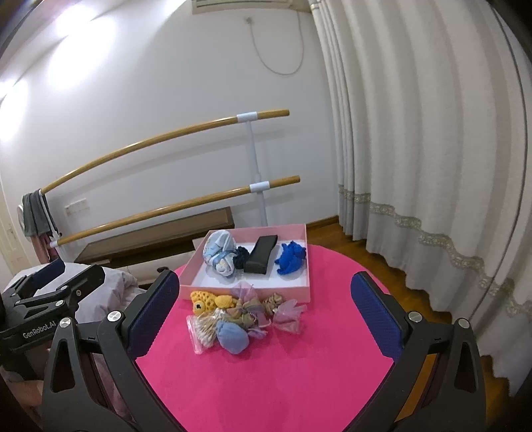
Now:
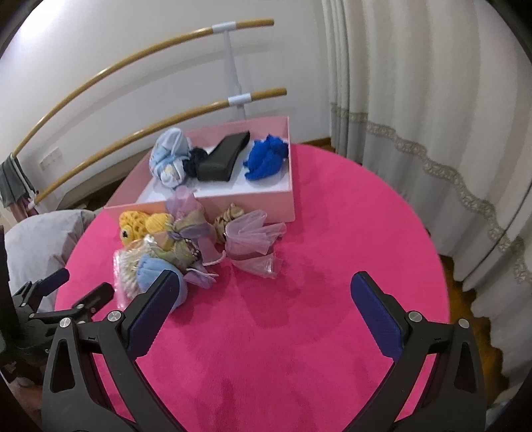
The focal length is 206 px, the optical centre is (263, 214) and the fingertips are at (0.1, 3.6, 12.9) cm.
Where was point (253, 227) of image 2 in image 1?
[290, 308]
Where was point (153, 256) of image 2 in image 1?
[226, 321]
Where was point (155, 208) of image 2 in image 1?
[221, 291]
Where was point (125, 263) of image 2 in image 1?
[200, 324]
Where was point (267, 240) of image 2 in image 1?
[297, 313]
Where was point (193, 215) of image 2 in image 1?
[253, 300]
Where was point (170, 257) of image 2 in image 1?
[239, 322]
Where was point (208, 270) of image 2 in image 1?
[262, 329]
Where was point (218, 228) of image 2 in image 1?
[266, 306]
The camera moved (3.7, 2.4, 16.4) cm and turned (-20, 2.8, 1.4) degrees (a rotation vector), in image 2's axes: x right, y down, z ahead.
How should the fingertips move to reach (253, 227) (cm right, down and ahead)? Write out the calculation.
Match in image 1: (290, 308)
Lens distortion: too large to triangulate
Estimated depth ≈ 16.4 cm
Right of the camera = (x - centre x) · depth / focal length = (253 - 263) · 16.4 / 206 = -0.8 cm
Down from the camera = (y - centre y) · depth / focal length = (227 - 214) · 16.4 / 206 = 1.0 cm
Offset = (right, down, depth) - fingertips = (-0.8, 1.0, 16.4) - (0.1, 3.6, 12.9) = (-0.9, -2.6, 3.5) cm
If I closed now, would that point be between the fingertips? no
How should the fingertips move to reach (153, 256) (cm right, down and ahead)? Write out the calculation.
Match in image 1: (226, 321)
Lens distortion: too large to triangulate
Estimated depth ≈ 18.7 cm
Right of the camera ≈ -11.4 cm
Down from the camera ≈ 4.3 cm
Offset = (right, down, depth) - fingertips = (-11.4, 4.3, 18.7) - (0.1, 3.6, 12.9) = (-11.5, 0.7, 5.8) cm
If I closed now, would that point be between the fingertips? no
